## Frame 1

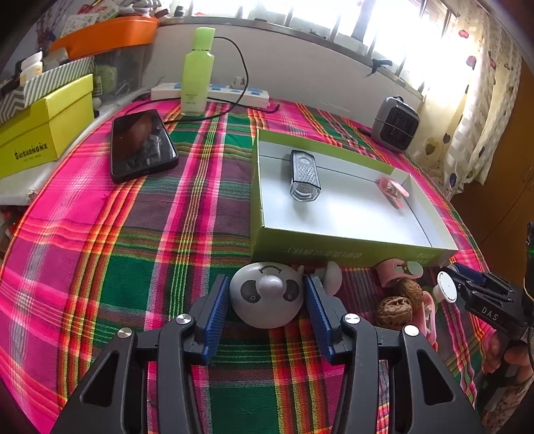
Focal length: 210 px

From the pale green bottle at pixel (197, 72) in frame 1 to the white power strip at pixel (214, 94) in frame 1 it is 11.2 centimetres.
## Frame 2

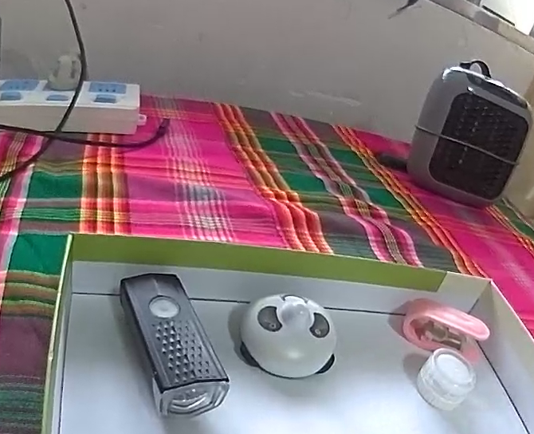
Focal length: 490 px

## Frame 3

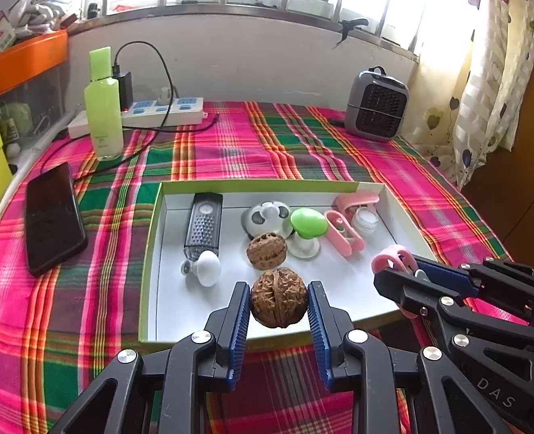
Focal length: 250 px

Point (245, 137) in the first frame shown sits 26.1 centimetres from the camera.
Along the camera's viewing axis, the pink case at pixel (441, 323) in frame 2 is 24.7 centimetres out.
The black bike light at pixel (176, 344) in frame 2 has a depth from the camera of 18.1 centimetres.
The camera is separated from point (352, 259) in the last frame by 22.1 centimetres.
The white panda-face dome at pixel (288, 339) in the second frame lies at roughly 21.1 centimetres from the camera.
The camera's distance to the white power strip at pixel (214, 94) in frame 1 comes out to 34.0 centimetres.
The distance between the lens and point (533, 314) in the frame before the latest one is 34.0 centimetres.
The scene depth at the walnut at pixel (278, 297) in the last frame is 10.6 centimetres.
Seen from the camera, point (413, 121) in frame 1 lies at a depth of 35.9 centimetres.
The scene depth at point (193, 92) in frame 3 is 51.9 centimetres.
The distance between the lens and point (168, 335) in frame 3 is 14.9 centimetres.
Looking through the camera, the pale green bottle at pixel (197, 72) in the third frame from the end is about 23.3 centimetres away.
